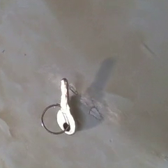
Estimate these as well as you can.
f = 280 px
> Calculate the distance from the surface at (87,161) to the small silver key at (64,107). (in inches) Reply in plain English.
Roughly 1.2 inches.
> Of the two, the surface at (75,55) and the surface at (15,80), which is closest to the camera? Reply in plain English.
That would be the surface at (75,55).
> Work out how far the surface at (16,61) is from the camera's viewpoint. (in inches) Reply in plain English.
The depth is 6.1 inches.
> Camera distance of the small silver key at (64,107)? (in inches) Reply in plain English.
Roughly 5.5 inches from the viewpoint.
> what is distance of the surface at (1,3) to the camera
(in inches) Reply in plain English.
Around 6.0 inches.
> How far away does the surface at (87,161) sit from the point where this was shot? (in inches) Reply in plain English.
The surface at (87,161) sits about 5.6 inches away.
> I'm wondering how far the surface at (1,3) is from the surface at (75,55). (in inches) Reply in plain English.
I'd say 2.2 inches.
> Range to the surface at (149,41)? (in inches) Reply in plain English.
4.7 inches from the camera.
